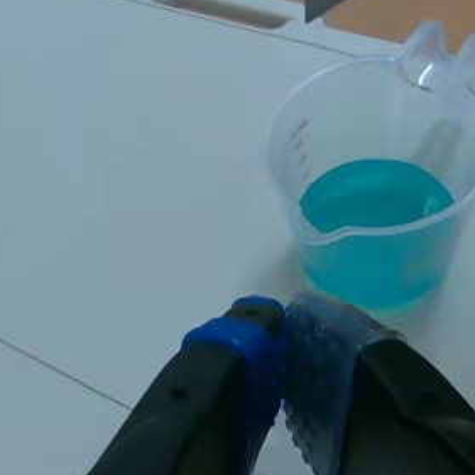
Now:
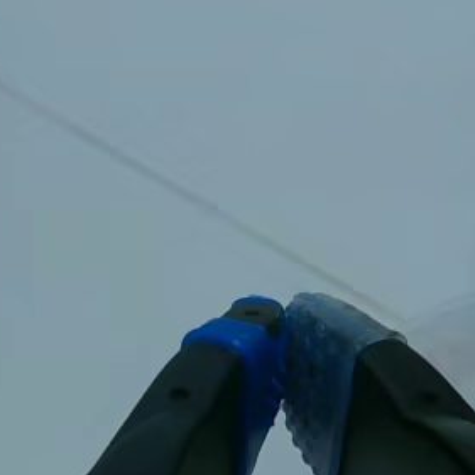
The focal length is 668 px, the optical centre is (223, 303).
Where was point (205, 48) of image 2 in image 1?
[3, 184]
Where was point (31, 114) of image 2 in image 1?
out of view
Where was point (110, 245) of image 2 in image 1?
out of view
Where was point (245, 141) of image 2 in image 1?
[38, 264]
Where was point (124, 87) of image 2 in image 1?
out of view
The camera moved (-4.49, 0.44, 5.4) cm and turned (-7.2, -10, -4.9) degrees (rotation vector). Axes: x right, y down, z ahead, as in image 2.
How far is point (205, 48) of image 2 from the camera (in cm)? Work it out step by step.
Match in image 1: (3, 184)
Lens distortion: small
Without the rotation = (3, 184) rotated by (7.2, 10, 4.9) degrees = (136, 88)
Disparity in x = 136 - 205 = -69 px
Pixels from centre = 136 - 223 = -87 px
Depth = (focal length * move right - pixels from centre * move ahead) / disparity = (668 * (-4.49) - (-87) * 5.4) / (-69) = (-2999.32 - (-469.8)) / (-69) = -2529.52 / (-69) = 36.7 cm
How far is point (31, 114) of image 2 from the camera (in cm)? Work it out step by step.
Match in image 1: out of view, so can't triangulate
Depth ~ 38.3 cm
